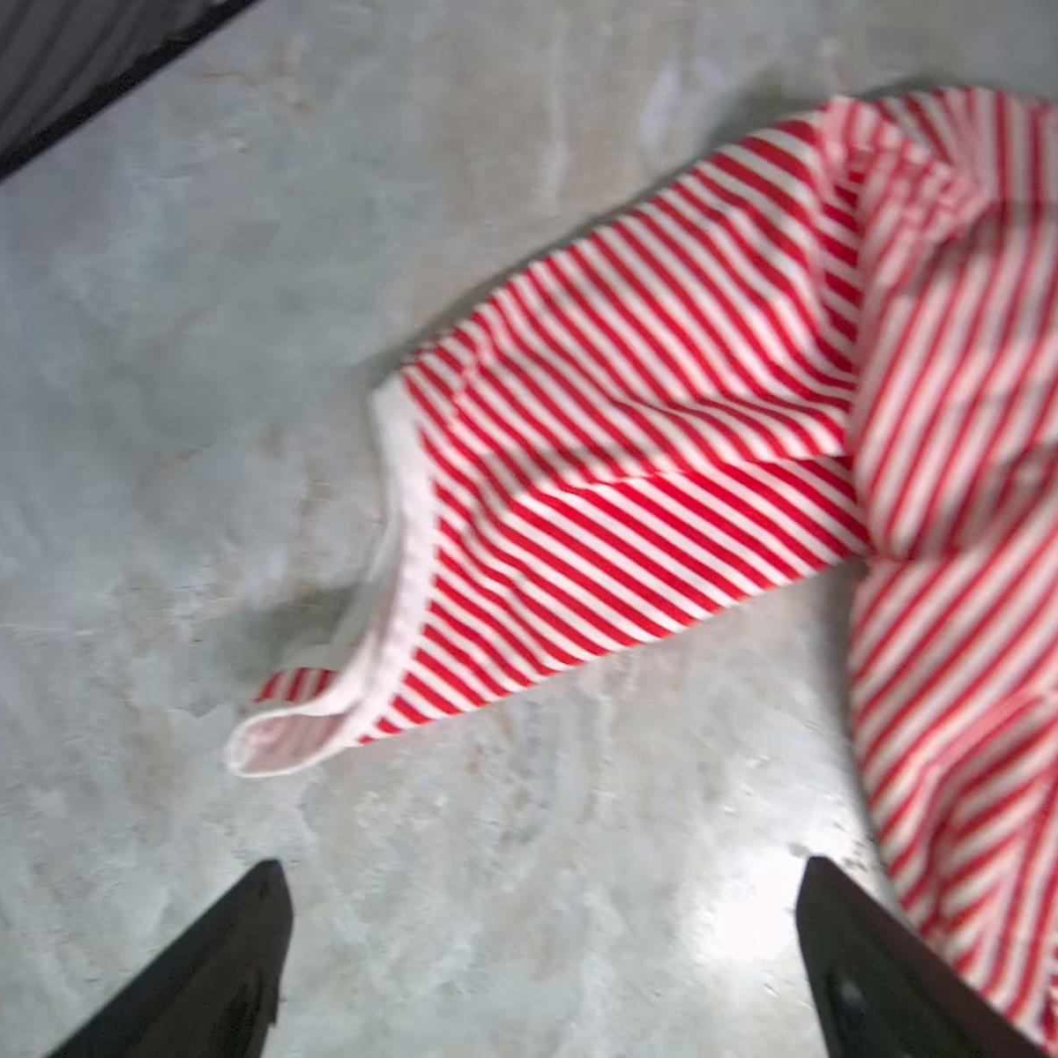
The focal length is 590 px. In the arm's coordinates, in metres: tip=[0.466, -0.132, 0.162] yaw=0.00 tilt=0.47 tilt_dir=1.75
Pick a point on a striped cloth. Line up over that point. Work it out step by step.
Striped cloth: pixel (946, 339)
Spot straight below the gripper: (573, 668)
Error right in the picture ~ 0.129 m
Error up in the picture ~ 0.114 m
Picture right, in the arm's axes = (cos(yaw), sin(yaw)) = (cos(0.00), sin(0.00)) = (1.000, 0.000)
Picture up, in the arm's axes = (-sin(yaw), cos(yaw)) = (0.000, 1.000)
Move = error right * picture right + error up * picture up = 0.129 * (1.000, 0.000) + 0.114 * (0.000, 1.000) = (0.129, 0.114) m
New position = tip + move = (0.466, -0.132) + (0.129, 0.114) = (0.595, -0.018) m
Length of the move = sqrt(0.129**2 + 0.114**2) = 0.172 m
Lined up before the move (within 0.02 m)? 0.172 >= 0.02, so no
